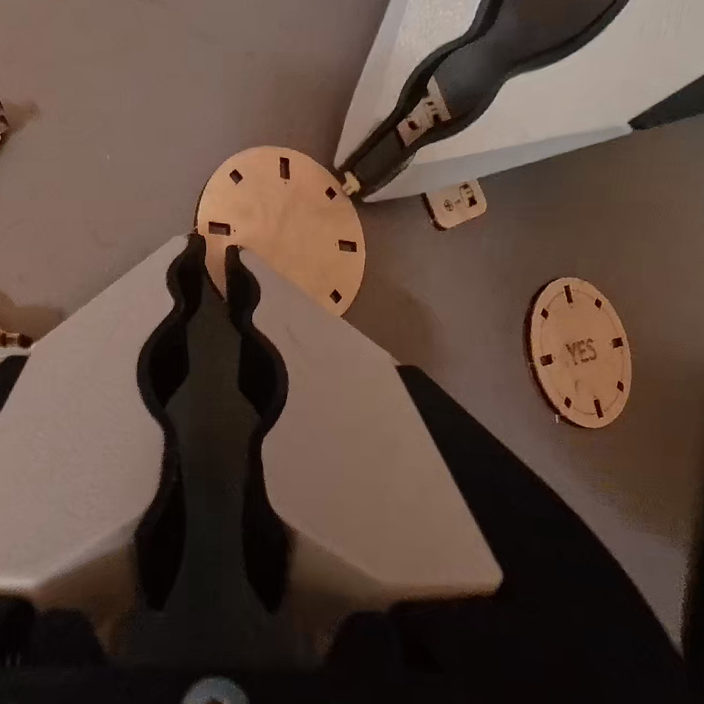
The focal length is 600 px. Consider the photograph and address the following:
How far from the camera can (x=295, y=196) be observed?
167 mm

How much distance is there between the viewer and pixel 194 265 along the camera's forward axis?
4.82 inches

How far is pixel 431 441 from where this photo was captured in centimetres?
8.7

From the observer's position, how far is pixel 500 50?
234 millimetres

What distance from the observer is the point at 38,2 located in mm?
128

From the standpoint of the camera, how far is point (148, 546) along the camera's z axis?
0.224ft

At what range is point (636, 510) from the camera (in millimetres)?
242

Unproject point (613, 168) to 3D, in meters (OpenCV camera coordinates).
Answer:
(0.100, -0.077, 0.266)

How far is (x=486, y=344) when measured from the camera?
8.20 inches

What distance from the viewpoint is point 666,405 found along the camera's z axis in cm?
26.3

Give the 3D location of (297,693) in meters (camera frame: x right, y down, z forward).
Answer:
(-0.006, 0.029, 0.054)
